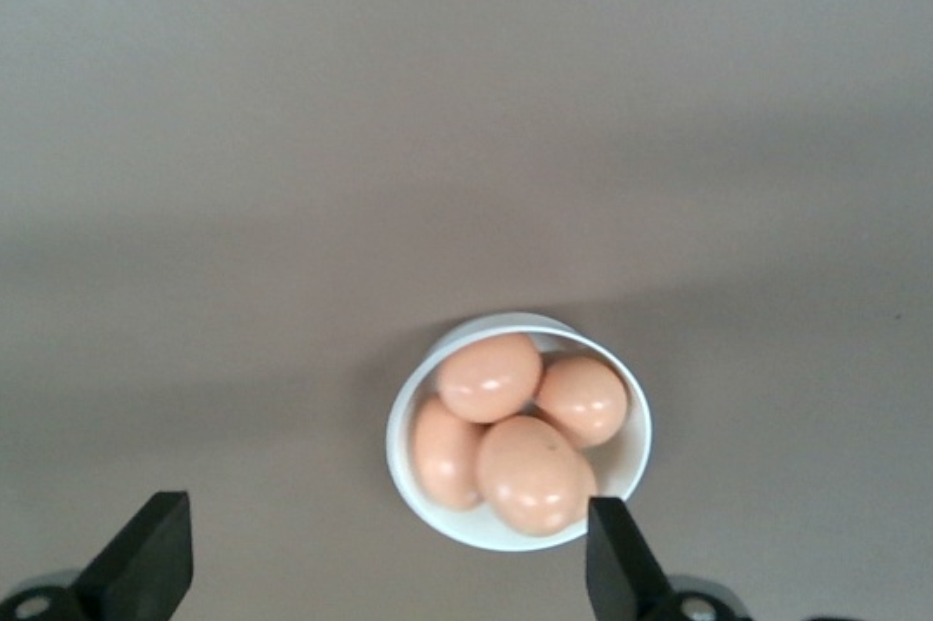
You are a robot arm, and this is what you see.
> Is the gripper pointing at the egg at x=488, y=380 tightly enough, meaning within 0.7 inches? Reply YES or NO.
NO
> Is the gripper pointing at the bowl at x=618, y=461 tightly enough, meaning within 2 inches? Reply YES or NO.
NO
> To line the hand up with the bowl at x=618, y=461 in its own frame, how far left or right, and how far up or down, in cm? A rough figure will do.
right: 10, down: 6
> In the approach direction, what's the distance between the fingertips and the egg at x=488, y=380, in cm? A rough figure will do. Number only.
14
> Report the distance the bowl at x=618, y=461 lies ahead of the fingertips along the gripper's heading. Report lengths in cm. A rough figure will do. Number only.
16
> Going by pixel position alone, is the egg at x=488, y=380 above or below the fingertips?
above
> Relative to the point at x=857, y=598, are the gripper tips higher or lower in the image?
higher
